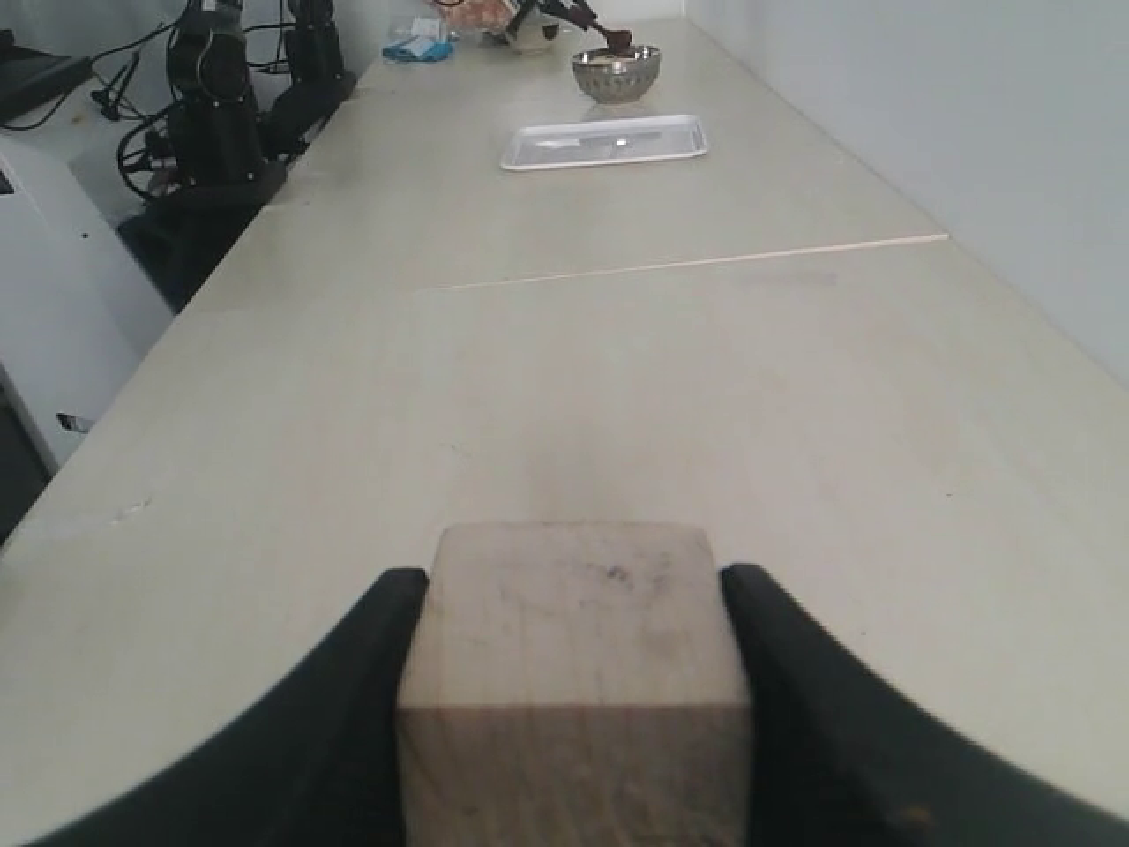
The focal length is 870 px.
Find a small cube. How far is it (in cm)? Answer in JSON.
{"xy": [574, 653], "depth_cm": 9.4}
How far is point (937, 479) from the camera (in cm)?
49.9
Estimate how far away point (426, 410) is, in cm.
61.8
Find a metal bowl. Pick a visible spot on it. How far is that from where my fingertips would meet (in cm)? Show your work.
Where the fingertips would meet: at (573, 633), depth ≈ 12.0 cm
Metal bowl: at (618, 71), depth ≈ 130.1 cm
Ahead = object depth − fingertip depth = 130.1 − 12.0 = 118.1 cm
Right of the fingertips ≈ 8.3 cm
Down from the fingertips ≈ -50.7 cm
Straight-line distance = √(ahead² + right² + down²) = √(118.1² + 8.3² + (-50.7)²) = 128.8 cm
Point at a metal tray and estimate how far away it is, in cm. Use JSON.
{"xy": [602, 142], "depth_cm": 115.5}
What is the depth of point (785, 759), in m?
0.081
